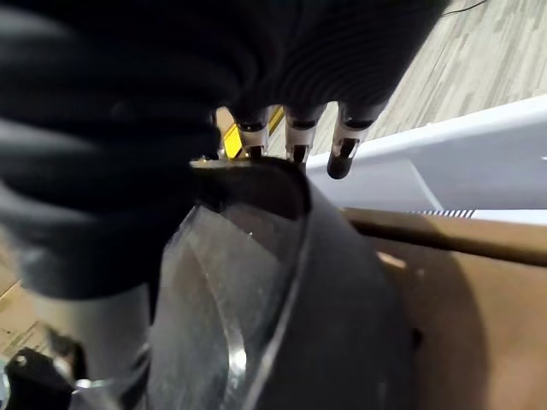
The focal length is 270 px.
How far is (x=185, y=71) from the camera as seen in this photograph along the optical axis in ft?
0.177

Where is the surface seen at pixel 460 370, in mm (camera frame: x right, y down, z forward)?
(59, 45, 79)

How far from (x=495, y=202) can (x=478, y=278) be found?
0.472 feet

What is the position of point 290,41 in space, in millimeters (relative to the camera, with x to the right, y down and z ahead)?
(7, -43, 65)

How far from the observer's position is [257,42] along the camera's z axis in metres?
0.062

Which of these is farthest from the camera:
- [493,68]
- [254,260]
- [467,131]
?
[493,68]

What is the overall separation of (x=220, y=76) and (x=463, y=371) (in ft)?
0.342

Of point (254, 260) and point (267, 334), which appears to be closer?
point (267, 334)

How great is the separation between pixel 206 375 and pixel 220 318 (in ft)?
0.091

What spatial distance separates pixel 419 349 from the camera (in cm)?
8.7

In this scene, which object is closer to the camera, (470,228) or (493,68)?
(470,228)

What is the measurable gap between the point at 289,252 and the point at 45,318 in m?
0.072

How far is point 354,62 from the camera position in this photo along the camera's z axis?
0.248 ft

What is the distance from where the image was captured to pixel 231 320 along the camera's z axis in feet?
0.436

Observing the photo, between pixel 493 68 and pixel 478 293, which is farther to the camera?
pixel 493 68

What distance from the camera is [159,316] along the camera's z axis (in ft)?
0.617

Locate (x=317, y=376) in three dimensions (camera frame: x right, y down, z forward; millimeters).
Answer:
(15, 42, 72)

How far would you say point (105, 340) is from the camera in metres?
0.068

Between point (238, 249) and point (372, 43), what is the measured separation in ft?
0.337

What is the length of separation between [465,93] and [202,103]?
1.109m

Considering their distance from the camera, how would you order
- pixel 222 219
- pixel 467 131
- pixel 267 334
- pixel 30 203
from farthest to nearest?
pixel 467 131, pixel 222 219, pixel 267 334, pixel 30 203

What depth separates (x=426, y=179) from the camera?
0.222m

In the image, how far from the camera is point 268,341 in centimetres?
7.5
